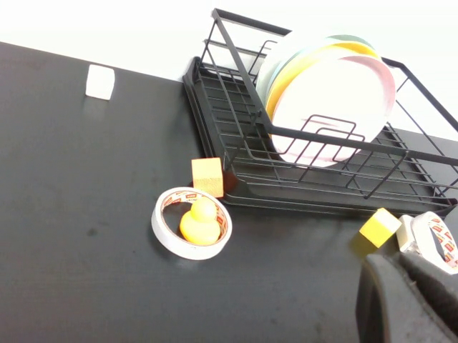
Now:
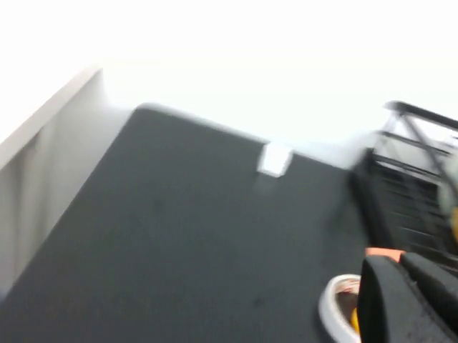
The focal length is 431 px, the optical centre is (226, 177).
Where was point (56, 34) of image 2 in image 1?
out of view
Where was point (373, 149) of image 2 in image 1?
[199, 58]
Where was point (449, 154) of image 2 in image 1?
[266, 55]
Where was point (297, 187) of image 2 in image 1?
[128, 107]
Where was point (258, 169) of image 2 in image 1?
[86, 93]
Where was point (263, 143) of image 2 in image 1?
[89, 63]
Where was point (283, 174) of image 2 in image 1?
[113, 96]
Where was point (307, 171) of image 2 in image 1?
[138, 88]
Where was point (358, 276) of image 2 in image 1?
[186, 186]
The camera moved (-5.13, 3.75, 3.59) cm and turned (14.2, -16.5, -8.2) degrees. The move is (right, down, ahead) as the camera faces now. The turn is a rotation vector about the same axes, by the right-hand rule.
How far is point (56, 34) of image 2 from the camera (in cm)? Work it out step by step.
In image 1: out of view, so can't triangulate
Estimated depth ≈ 68.6 cm
